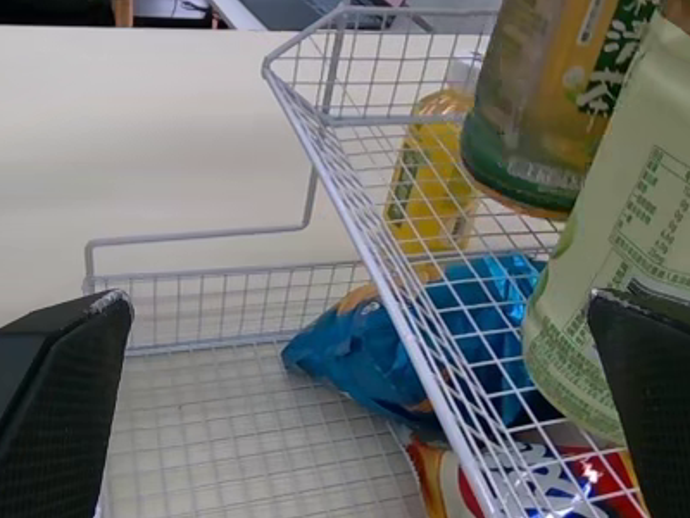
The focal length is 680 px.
(1) What is the true 3D distance from the point at x=383, y=508 to the point at x=582, y=486 (m)? Digits only.
Solution: 0.104
(2) I want to know how far the point at x=252, y=351 is from the point at x=318, y=444. Use m. Digits only.
Solution: 0.071
(3) How far from the camera would you say the point at x=582, y=486 is (m)? Digits only.
Solution: 0.245
(4) Is the point at x=252, y=351 less than 0.3 meters out from the lens? (Y/N)
Solution: N
(5) Looking at this photo, would you say the point at x=335, y=299 is nearer to the camera than the point at x=318, y=444? (Y/N)
Solution: N
(6) How far back from the lens is the point at x=266, y=515 (m)? Digits only.
Solution: 0.307
